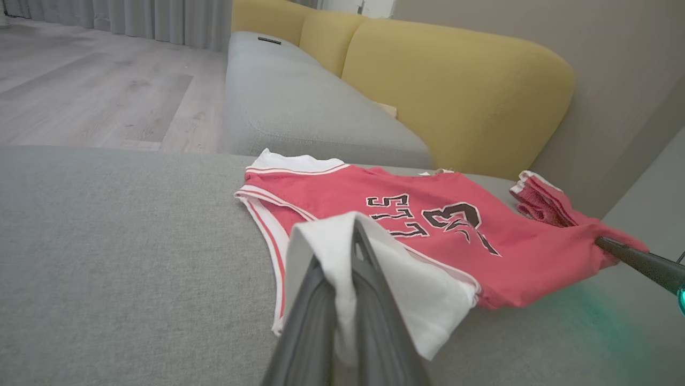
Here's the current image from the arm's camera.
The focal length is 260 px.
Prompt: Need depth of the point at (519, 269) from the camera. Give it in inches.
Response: 10.7

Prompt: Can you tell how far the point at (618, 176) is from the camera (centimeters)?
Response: 70.9

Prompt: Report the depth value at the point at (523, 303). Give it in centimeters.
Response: 23.2

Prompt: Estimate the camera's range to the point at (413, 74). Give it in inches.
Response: 37.9

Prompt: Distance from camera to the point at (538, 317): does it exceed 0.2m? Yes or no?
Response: Yes.

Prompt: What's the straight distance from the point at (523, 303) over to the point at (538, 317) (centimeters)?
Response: 4.3

